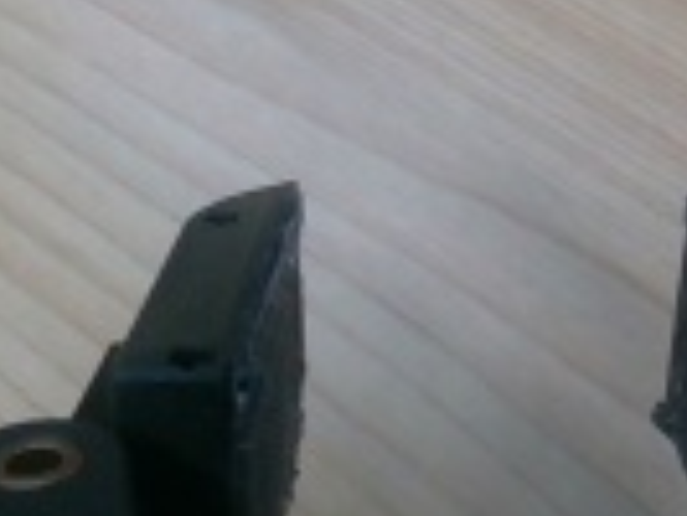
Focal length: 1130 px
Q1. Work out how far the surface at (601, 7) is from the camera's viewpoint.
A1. It's about 17.9 centimeters away.

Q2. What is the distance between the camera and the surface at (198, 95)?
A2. About 17.4 centimeters.

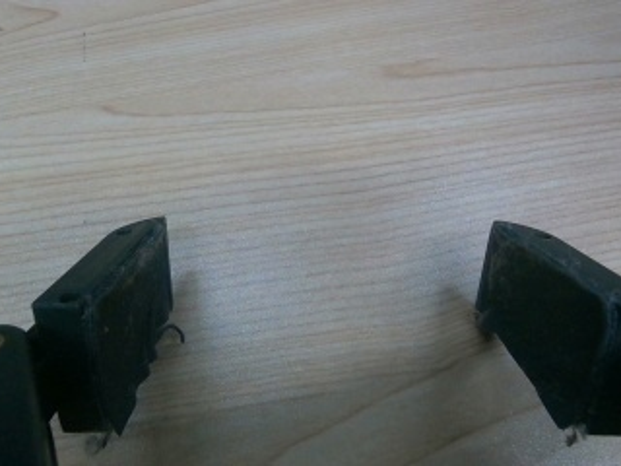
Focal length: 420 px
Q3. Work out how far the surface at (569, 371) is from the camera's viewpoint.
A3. It's about 6.9 centimeters away.

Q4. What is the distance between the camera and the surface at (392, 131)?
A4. About 13.3 centimeters.

